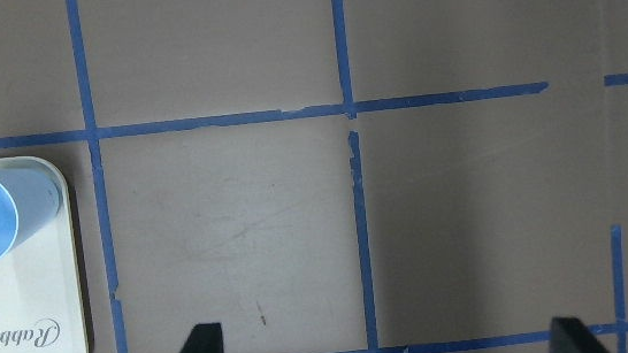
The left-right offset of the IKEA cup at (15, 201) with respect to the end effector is 272 mm to the left.
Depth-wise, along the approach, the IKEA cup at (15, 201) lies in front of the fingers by 256 mm.
